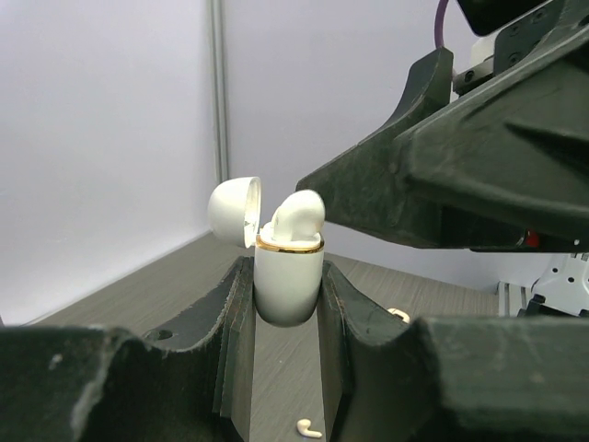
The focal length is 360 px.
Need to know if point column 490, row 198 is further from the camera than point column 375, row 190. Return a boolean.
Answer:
False
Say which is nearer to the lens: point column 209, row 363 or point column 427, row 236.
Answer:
Point column 209, row 363
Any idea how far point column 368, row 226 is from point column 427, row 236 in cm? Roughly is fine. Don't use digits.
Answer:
Three centimetres
